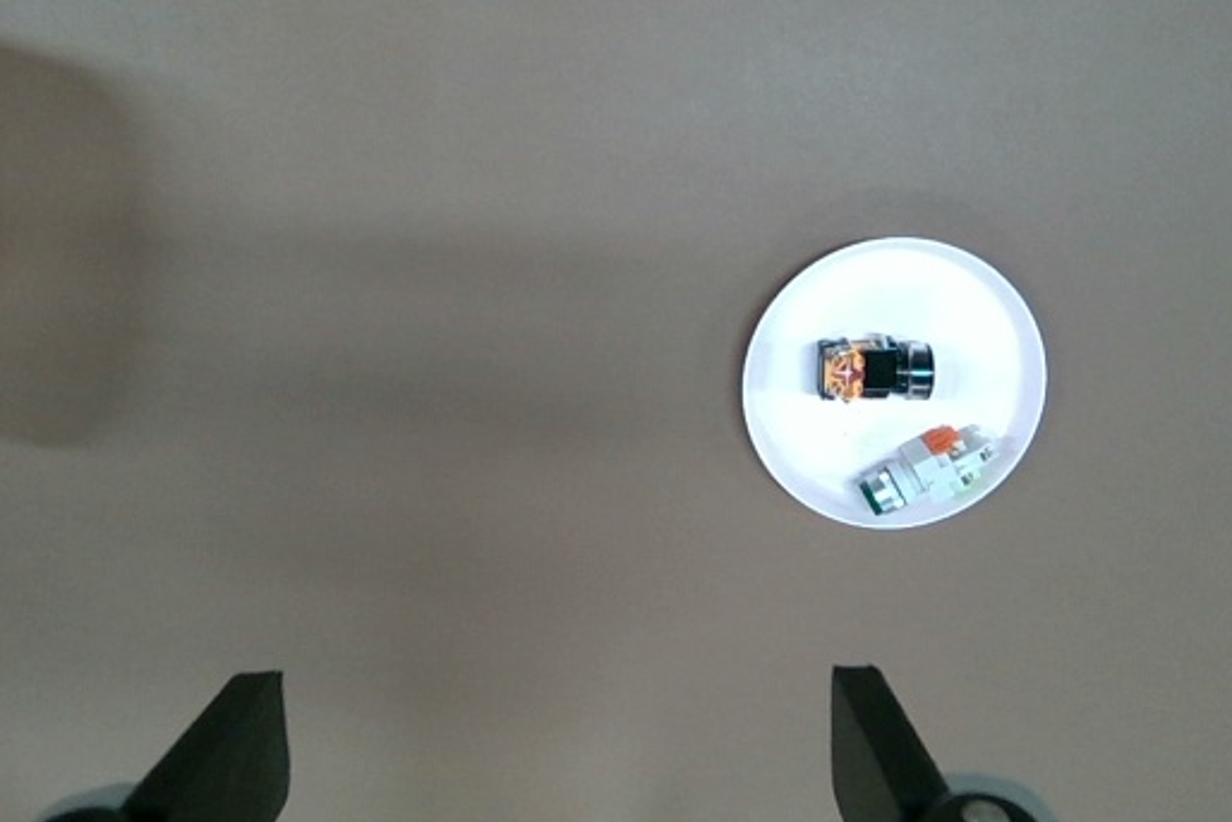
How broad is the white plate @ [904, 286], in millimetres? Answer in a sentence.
My estimate is 185 mm.
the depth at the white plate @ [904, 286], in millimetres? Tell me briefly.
Approximately 568 mm.
